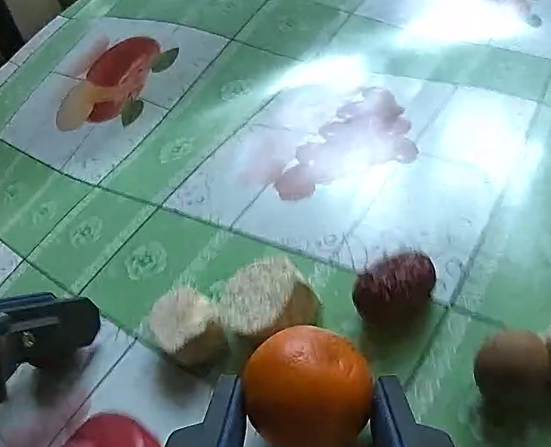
Q1. How far does the point at <156, 400> lie from the point of view of this shot?
[A] 80 mm
[B] 268 mm
[C] 147 mm
[D] 44 mm
A1. C

Q2. Give the depth of the point at <66, 321> relative to the camera.
[A] 322 mm
[B] 153 mm
[C] 676 mm
A2. B

Q3. Quick one: depth of the point at <376, 169>?
[A] 110 mm
[B] 198 mm
[C] 357 mm
A3. B

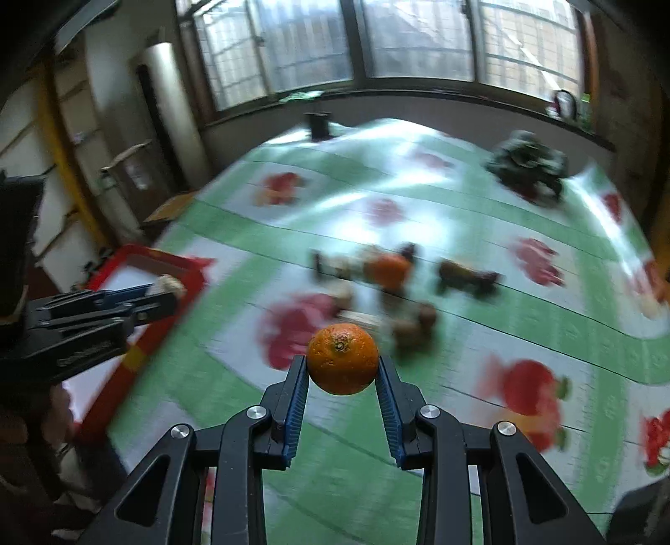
Q4. How far does the point at <319, 403> lie from the point of view of this shot?
[A] 91 mm
[B] 182 mm
[C] 365 mm
A4. B

Q5. Give the depth of the point at <542, 357> relative to the camera.
[A] 169 mm
[B] 253 mm
A5. A

Q6. Quick one: depth of the point at <206, 240>?
[A] 229 mm
[B] 369 mm
A6. B

